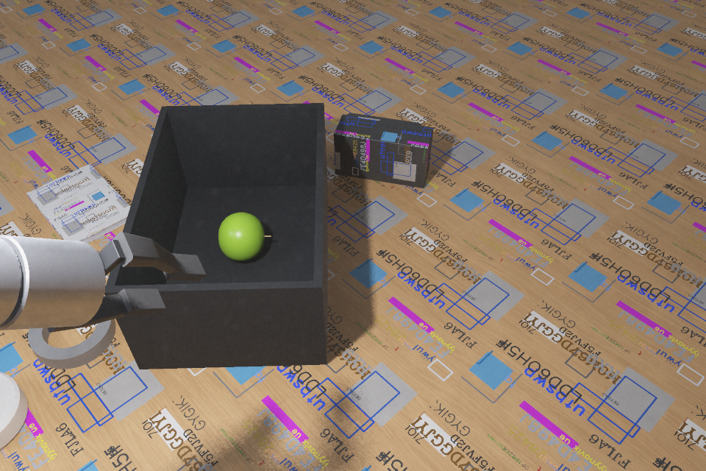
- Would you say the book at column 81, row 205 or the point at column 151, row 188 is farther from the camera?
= book at column 81, row 205
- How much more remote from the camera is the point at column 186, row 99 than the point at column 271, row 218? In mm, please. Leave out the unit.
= 249
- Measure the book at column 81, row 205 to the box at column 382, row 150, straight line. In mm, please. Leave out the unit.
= 526
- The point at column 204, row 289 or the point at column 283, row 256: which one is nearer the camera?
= point at column 204, row 289
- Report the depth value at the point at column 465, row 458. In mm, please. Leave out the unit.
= 788
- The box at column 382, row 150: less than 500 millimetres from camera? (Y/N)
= N
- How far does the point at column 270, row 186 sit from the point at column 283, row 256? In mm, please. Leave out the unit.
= 171
